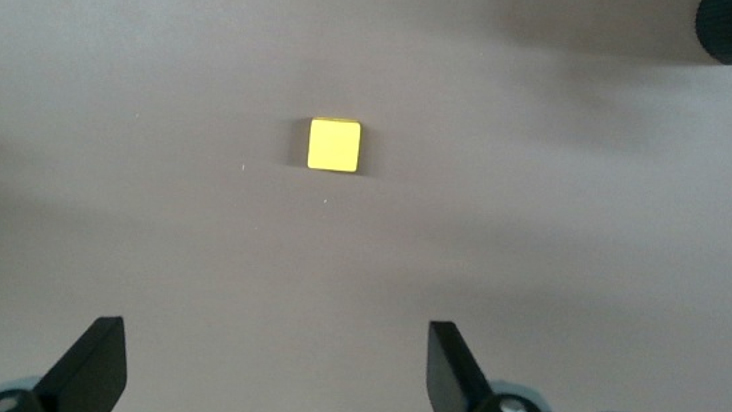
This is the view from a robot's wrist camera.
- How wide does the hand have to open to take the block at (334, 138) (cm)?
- approximately 4.9 centimetres
